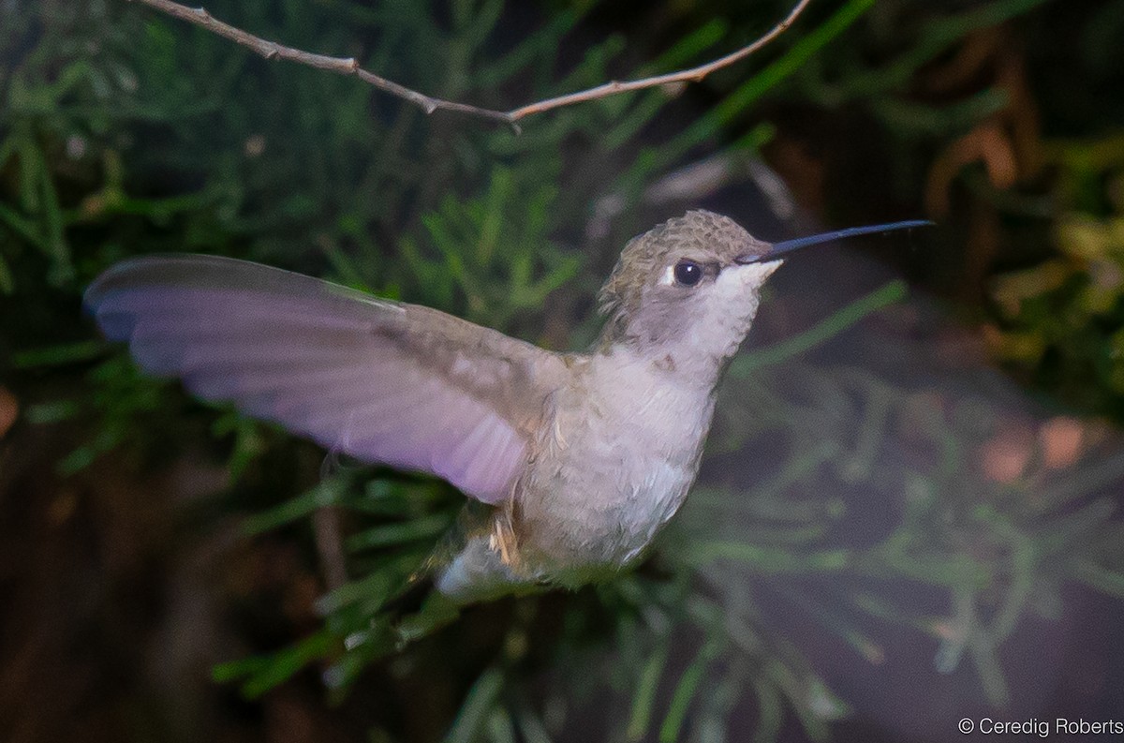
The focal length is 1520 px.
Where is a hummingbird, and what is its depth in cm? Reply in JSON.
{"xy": [476, 386], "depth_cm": 14.6}
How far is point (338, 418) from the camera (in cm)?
14.0
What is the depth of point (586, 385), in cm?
14.9
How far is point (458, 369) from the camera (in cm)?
14.5
